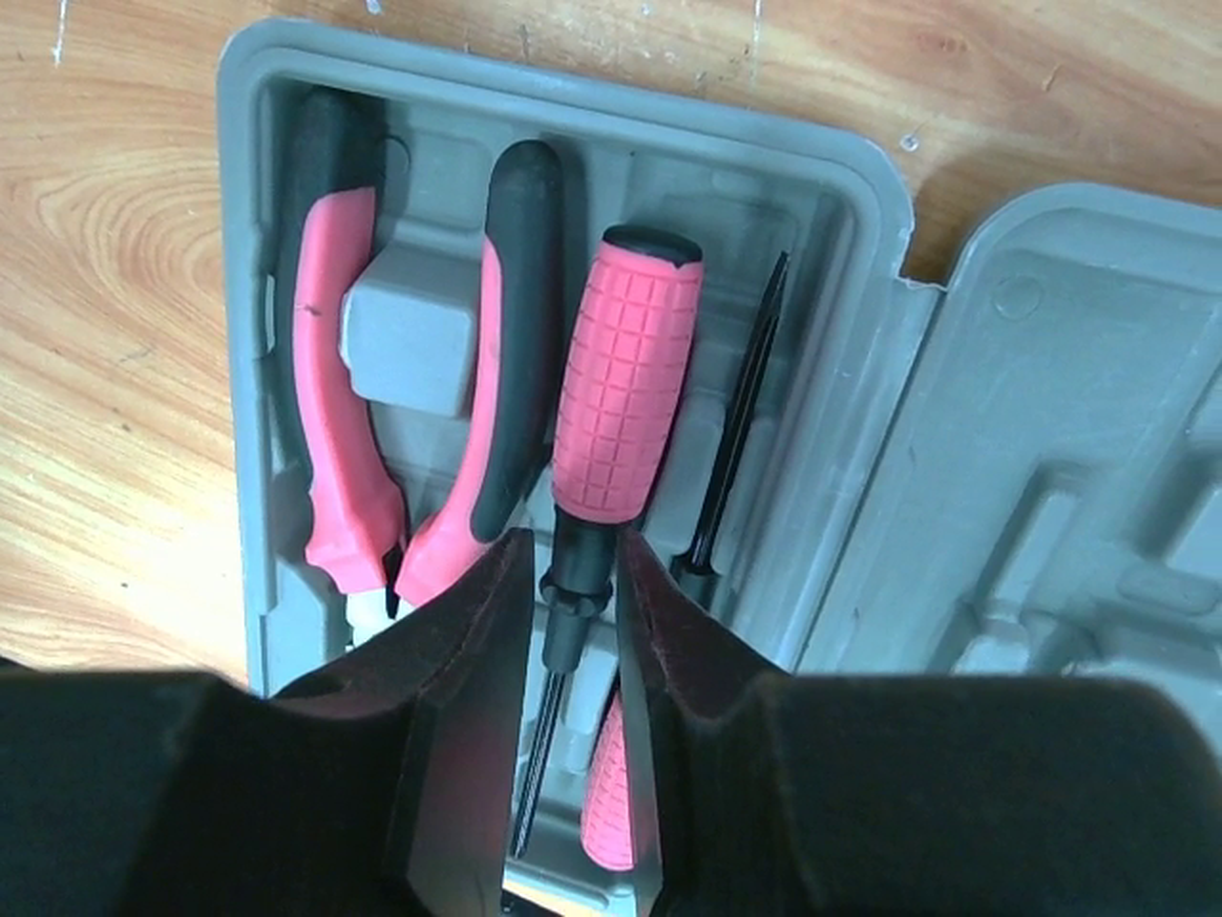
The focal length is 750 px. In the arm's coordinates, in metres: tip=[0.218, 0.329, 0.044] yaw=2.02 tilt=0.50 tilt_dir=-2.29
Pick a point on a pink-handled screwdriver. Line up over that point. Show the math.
Pink-handled screwdriver: at (631, 348)
Spot straight below the gripper: (574, 548)
Offset right in the image ~ 0.010 m
Offset up in the image ~ 0.042 m
Image right, in the arm's axes = (cos(yaw), sin(yaw)) = (cos(2.02), sin(2.02)) = (-0.434, 0.901)
Image up, in the arm's axes = (-sin(yaw), cos(yaw)) = (-0.901, -0.434)
Move = offset right * image right + offset up * image up = 0.010 * (-0.434, 0.901) + 0.042 * (-0.901, -0.434) = (-0.042, -0.009) m
Goal = tip + move = (0.218, 0.329) + (-0.042, -0.009) = (0.176, 0.320) m
Length of the move = sqrt((-0.042)**2 + (-0.009)**2) = 0.043 m
Already lined up (within 0.02 m)? 0.043 >= 0.02, so no
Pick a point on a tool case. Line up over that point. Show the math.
Tool case: at (978, 488)
Spot straight below the gripper: (574, 548)
Offset right in the image ~ 0.079 m
Offset up in the image ~ 0.011 m
Image right, in the arm's axes = (cos(yaw), sin(yaw)) = (cos(2.02), sin(2.02)) = (-0.434, 0.901)
Image up, in the arm's axes = (-sin(yaw), cos(yaw)) = (-0.901, -0.434)
Move = offset right * image right + offset up * image up = 0.079 * (-0.434, 0.901) + 0.011 * (-0.901, -0.434) = (-0.044, 0.066) m
Goal = tip + move = (0.218, 0.329) + (-0.044, 0.066) = (0.174, 0.395) m
Length of the move = sqrt((-0.044)**2 + 0.066**2) = 0.079 m
Already lined up (within 0.02 m)? 0.079 >= 0.02, so no
